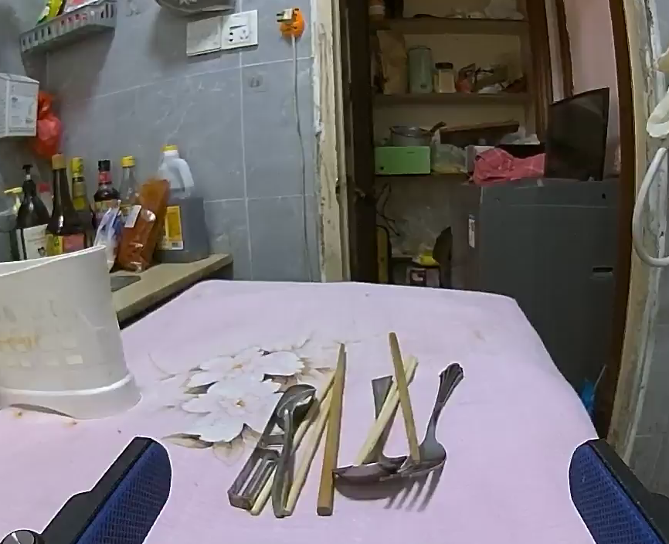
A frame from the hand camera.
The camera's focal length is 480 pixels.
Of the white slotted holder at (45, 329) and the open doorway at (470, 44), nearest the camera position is the white slotted holder.
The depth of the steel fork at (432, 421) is 30.3 cm.
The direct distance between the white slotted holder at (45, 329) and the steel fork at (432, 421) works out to 30.3 cm.
